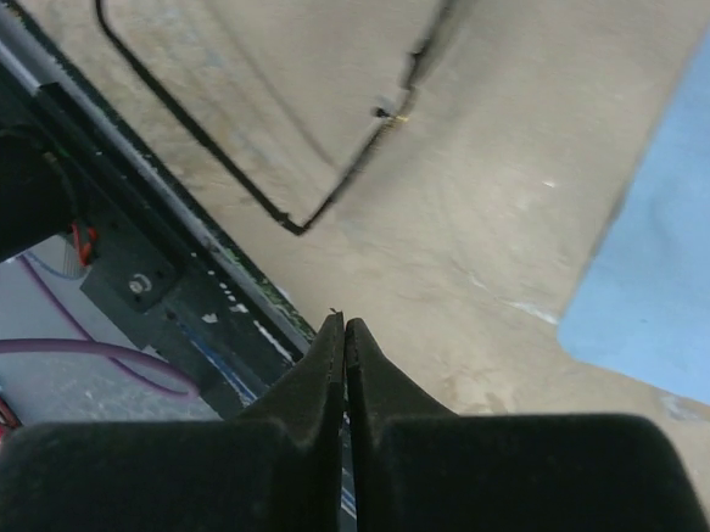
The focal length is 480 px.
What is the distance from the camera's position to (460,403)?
0.859 feet

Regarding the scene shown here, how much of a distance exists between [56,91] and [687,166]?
1.033 feet

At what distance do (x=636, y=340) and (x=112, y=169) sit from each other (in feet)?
0.945

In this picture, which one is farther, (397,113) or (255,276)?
(255,276)

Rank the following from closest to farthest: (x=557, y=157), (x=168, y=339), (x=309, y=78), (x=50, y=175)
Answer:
(x=557, y=157), (x=309, y=78), (x=50, y=175), (x=168, y=339)

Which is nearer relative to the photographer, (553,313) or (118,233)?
(553,313)

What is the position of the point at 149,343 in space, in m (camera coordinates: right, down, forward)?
(-0.155, 0.059, 0.357)

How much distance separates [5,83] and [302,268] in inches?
8.00

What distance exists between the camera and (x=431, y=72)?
177 mm

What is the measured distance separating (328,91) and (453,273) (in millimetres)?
97

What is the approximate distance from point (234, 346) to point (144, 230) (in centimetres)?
9.4

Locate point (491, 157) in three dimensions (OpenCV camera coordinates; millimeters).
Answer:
(52, -42, 184)

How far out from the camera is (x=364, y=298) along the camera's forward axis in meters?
0.252

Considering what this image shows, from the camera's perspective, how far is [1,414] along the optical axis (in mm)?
593

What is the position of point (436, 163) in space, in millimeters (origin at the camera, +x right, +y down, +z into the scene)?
(33, -42, 195)

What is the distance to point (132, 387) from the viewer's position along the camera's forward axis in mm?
410

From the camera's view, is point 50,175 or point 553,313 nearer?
point 553,313

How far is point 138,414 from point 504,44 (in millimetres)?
426

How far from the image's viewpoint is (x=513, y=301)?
0.213 metres

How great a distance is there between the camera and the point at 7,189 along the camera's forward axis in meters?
0.255

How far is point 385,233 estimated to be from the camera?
0.224 meters

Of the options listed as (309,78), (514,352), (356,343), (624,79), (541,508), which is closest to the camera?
(541,508)

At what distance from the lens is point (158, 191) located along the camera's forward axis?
0.291 meters
